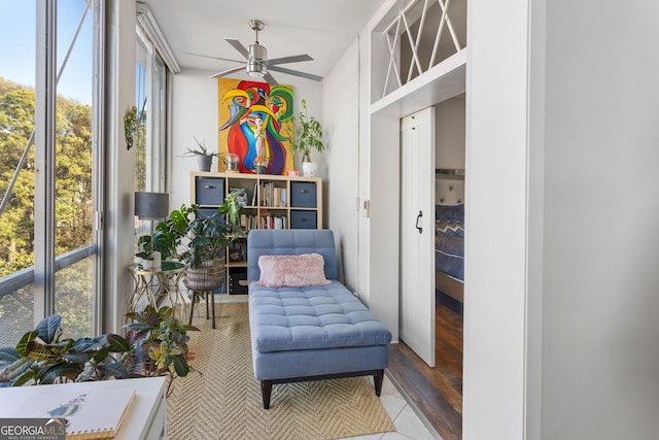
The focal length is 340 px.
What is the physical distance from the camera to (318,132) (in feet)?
14.5

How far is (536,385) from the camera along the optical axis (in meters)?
1.17

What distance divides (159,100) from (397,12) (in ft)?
8.94

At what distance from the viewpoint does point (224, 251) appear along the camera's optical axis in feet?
13.2

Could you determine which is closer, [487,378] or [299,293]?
[487,378]

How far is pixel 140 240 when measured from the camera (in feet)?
8.59

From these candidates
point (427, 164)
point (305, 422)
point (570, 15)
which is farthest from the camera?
point (427, 164)

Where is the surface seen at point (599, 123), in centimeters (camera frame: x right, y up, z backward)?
(97, 35, -123)

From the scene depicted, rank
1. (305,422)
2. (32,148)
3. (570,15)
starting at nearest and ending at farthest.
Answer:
(570,15)
(32,148)
(305,422)

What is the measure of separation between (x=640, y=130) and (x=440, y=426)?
5.52 ft

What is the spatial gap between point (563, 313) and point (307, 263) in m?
2.27

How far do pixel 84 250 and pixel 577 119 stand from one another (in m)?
2.52

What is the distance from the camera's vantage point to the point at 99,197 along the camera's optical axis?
2.17 metres

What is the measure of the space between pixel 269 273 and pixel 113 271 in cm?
122

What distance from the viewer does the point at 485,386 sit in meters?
1.33

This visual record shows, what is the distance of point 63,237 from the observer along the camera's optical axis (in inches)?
69.8

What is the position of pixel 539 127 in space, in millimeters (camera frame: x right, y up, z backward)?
(704, 311, -1146)

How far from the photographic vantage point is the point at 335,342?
6.75 ft

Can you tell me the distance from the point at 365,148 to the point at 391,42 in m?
0.93

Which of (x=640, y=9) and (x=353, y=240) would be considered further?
(x=353, y=240)

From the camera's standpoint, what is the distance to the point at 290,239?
3.46 metres

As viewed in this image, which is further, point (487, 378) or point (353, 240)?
point (353, 240)

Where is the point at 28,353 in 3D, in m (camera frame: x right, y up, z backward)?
(-0.93, -0.41, -1.05)
